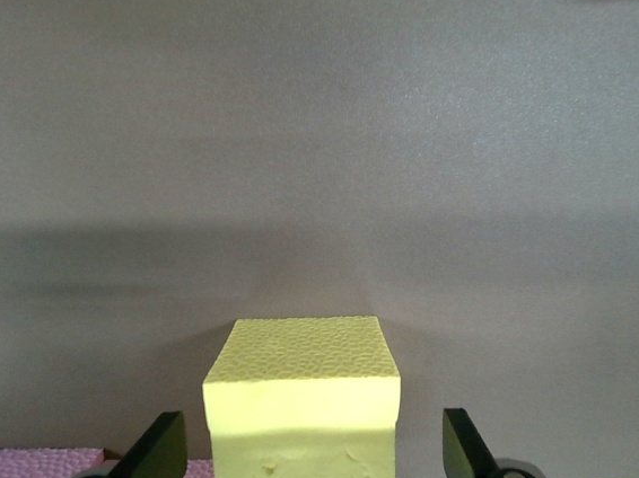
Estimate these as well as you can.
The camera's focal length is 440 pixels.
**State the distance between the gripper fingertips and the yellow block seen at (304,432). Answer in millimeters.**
~36 mm.

